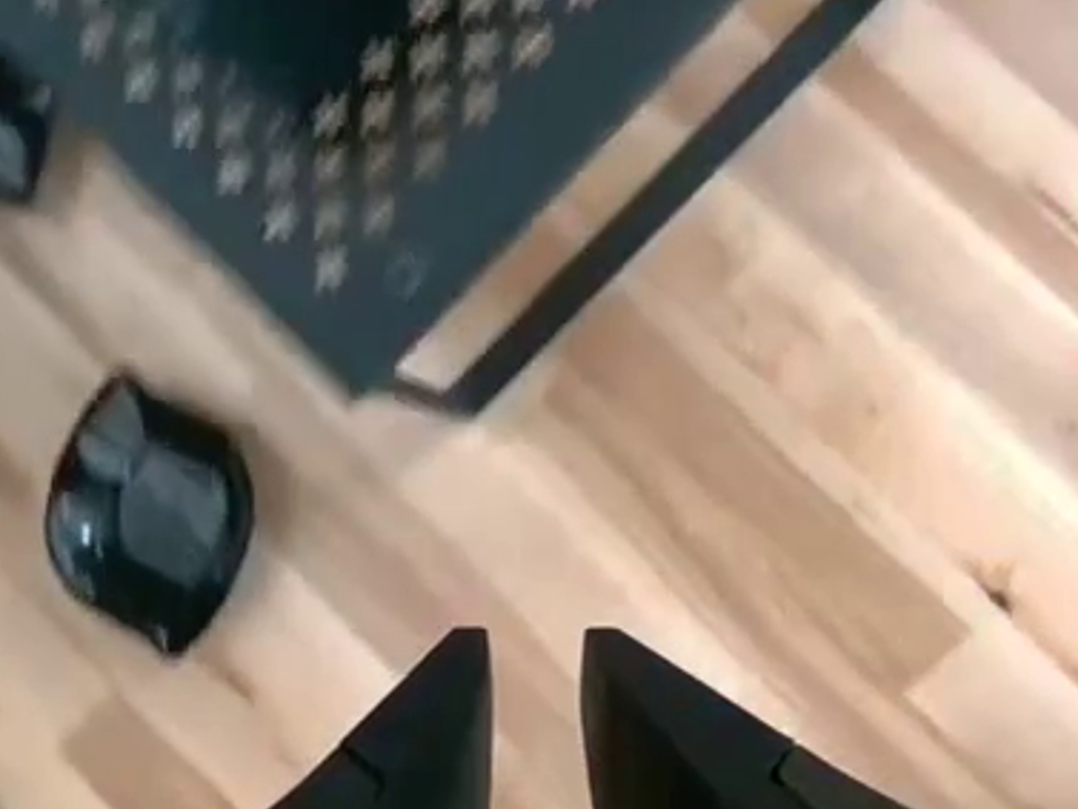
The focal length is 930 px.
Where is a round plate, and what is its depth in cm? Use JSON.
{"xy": [147, 515], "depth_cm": 35.5}
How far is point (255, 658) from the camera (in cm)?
37.7
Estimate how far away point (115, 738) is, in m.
0.390
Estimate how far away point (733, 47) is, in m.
0.334
